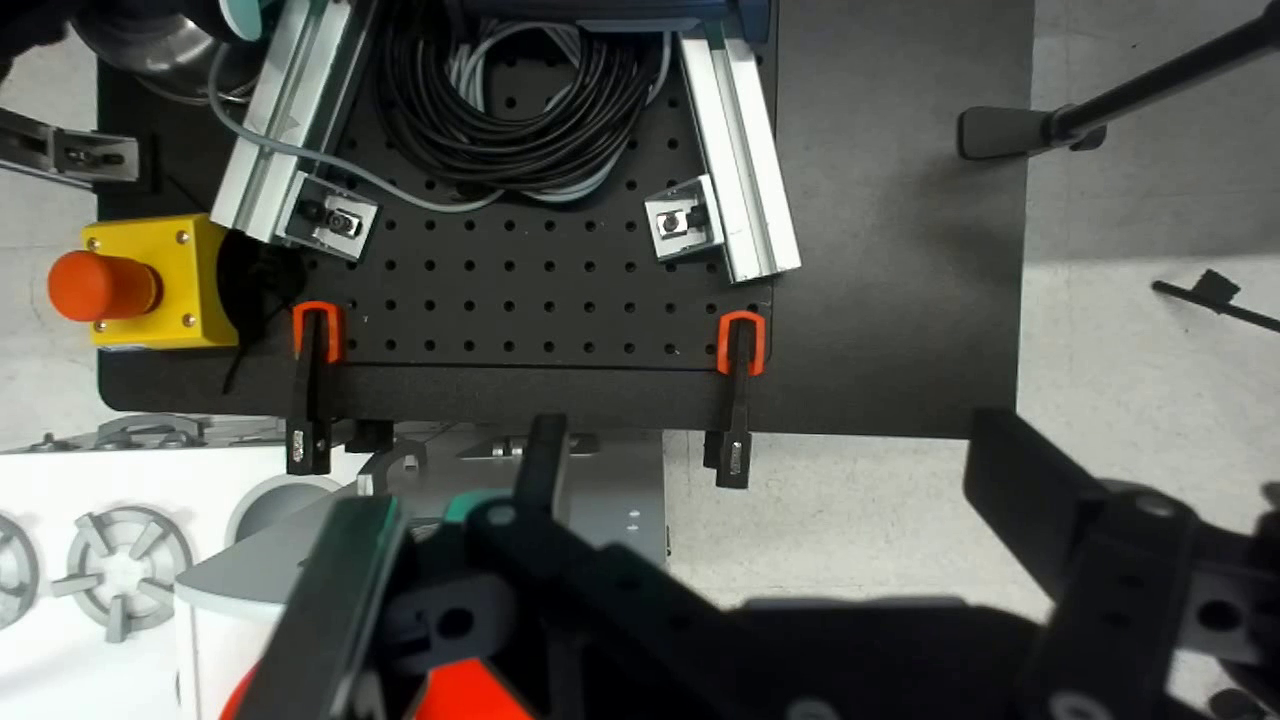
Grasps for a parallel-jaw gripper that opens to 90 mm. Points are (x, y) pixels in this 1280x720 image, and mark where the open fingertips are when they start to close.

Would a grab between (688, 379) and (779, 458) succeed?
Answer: Yes

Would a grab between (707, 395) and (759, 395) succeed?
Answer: Yes

